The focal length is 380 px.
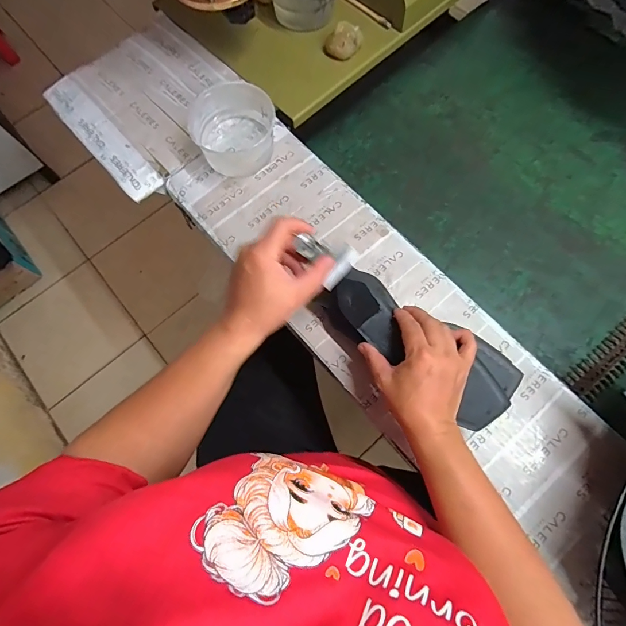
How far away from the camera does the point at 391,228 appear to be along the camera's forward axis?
0.525 metres

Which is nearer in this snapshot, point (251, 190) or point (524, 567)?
point (524, 567)

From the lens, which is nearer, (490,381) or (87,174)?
(490,381)

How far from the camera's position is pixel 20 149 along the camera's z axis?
1267 millimetres

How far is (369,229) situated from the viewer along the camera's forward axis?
1.711ft

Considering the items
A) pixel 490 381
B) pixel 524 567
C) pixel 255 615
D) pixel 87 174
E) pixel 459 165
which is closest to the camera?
pixel 255 615

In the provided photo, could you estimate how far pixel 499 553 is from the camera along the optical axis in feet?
1.023

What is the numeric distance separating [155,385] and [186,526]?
0.567 feet

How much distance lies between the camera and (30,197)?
1.496m

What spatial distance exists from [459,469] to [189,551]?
24.5cm

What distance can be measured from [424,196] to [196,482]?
1.717 feet

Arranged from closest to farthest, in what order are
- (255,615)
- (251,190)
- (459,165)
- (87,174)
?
1. (255,615)
2. (251,190)
3. (459,165)
4. (87,174)

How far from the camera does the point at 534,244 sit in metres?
0.560

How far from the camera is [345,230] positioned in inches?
20.52

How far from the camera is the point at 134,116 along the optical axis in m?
0.586

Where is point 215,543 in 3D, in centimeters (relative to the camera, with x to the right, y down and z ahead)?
(-5.6, 13.2, 21.8)

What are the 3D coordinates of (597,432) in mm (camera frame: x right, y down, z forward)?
(323, 136, 432)

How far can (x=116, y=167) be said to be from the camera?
1.816 feet

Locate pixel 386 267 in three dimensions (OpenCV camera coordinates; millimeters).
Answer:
(97, -60, 504)

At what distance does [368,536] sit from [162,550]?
12.4 cm

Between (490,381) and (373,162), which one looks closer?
(490,381)

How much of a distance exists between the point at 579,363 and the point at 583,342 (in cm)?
3.1

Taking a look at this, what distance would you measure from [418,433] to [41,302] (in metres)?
1.495
